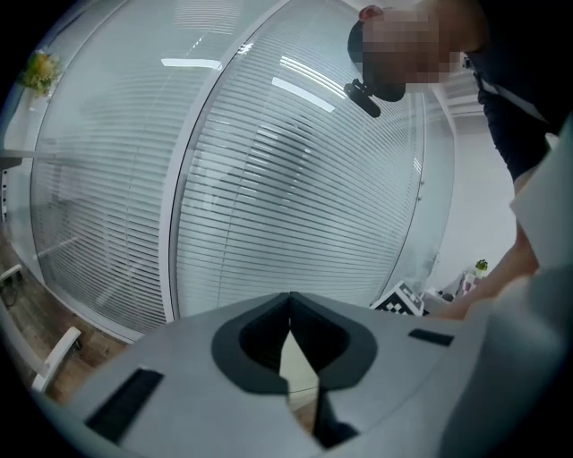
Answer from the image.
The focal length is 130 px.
Input: I need the actual distance from the surface at x=204, y=122 to the surface at x=228, y=290, not the on-screen one.
Output: 46.8 cm
Input: I need the actual distance from the surface at x=192, y=129 to the surface at x=202, y=172, not the on-screen one.
Output: 10.7 cm
Input: I need the actual distance from the surface at x=286, y=197 to the surface at x=200, y=173, not the on-screen one.
Output: 21.9 cm
Input: I want to know how far the surface at x=212, y=254 is from the camera.
Output: 34.1 cm
